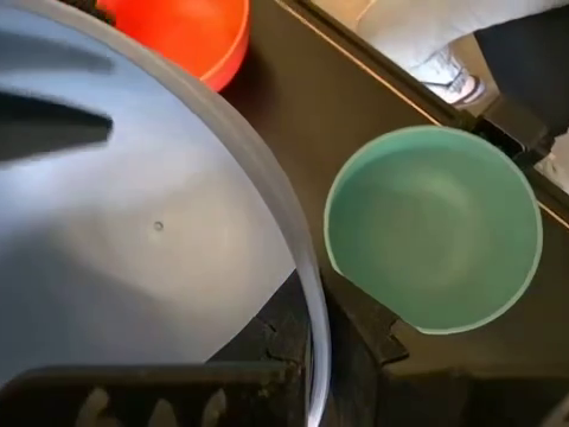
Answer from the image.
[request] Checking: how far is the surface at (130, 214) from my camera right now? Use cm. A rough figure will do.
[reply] 14 cm
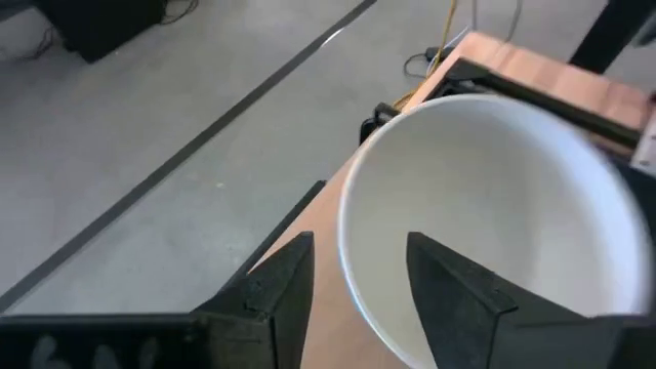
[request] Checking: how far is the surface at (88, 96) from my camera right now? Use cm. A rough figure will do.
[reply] 192 cm
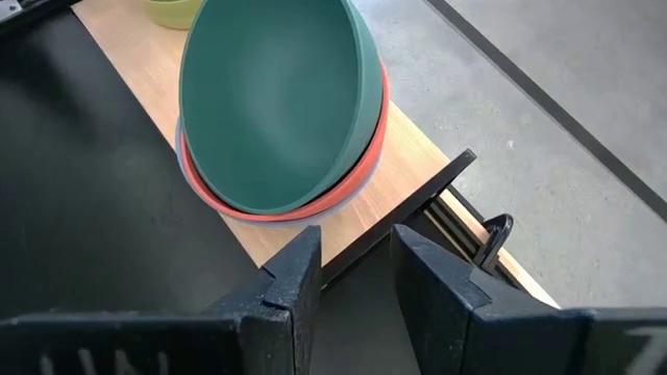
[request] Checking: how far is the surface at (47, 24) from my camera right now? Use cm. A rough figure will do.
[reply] 54 cm
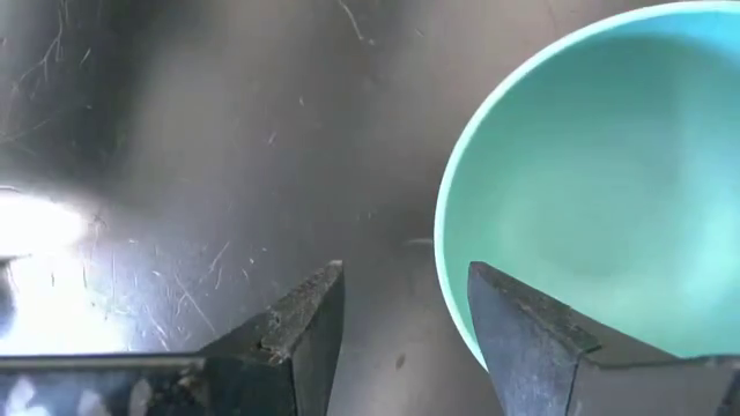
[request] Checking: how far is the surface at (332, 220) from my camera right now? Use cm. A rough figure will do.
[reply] 23 cm
